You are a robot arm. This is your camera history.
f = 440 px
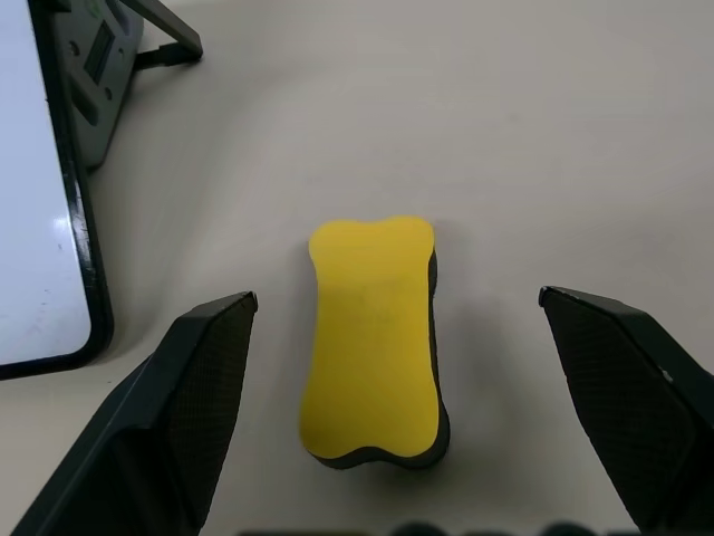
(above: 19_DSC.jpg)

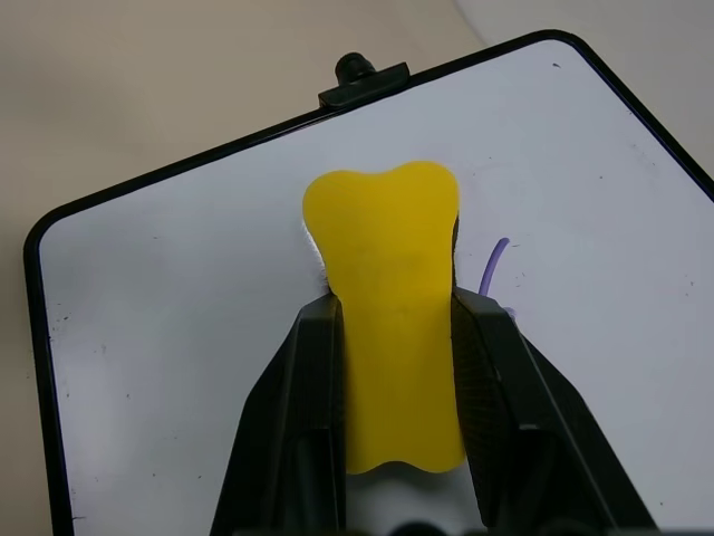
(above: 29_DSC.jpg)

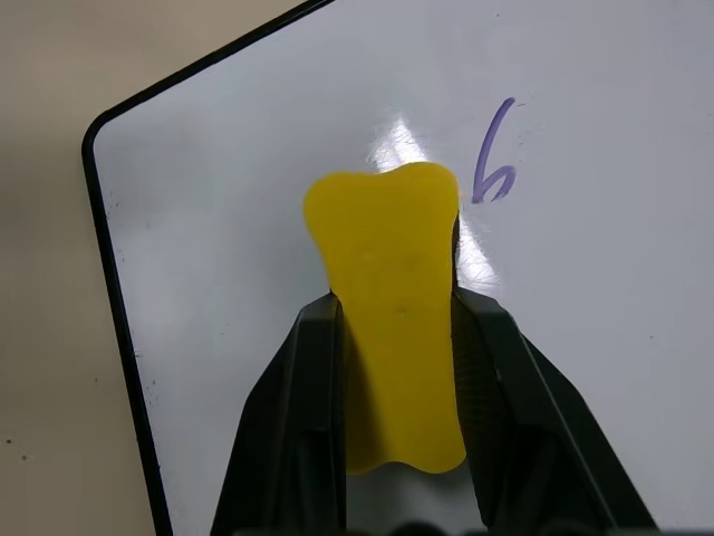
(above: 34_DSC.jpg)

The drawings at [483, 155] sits 0.119 metres from the camera.
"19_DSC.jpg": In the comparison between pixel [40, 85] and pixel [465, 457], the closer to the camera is pixel [465, 457].
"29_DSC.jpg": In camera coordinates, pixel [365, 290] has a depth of 0.095 metres.
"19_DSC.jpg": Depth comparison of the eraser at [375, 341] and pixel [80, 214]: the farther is pixel [80, 214].
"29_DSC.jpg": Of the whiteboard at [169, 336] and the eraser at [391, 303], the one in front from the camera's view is the eraser.
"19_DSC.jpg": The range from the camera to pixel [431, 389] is 0.098 metres.
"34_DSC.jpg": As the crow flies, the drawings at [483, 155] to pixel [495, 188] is 0.010 metres.
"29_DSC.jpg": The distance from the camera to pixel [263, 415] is 0.066 metres.
